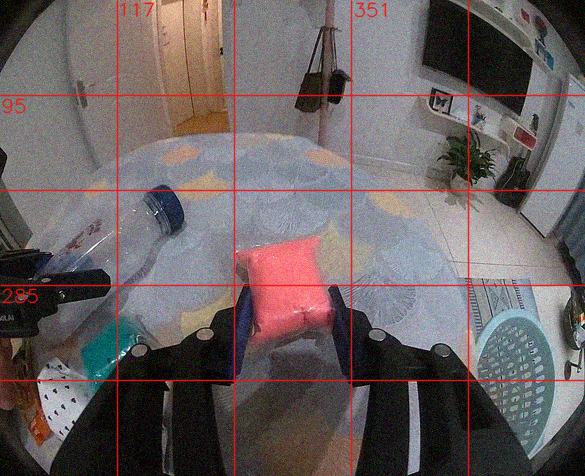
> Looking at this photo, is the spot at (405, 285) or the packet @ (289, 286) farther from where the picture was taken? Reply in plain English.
The spot at (405, 285) is farther.
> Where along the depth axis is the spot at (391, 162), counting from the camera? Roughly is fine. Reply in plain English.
That's 1602 millimetres.
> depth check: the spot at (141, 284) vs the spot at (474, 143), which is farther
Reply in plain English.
The spot at (474, 143) is further.
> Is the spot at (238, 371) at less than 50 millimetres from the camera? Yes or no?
no
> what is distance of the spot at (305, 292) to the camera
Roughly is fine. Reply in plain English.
The depth is 107 millimetres.
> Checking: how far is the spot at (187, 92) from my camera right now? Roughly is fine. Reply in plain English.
2317 millimetres from the camera.
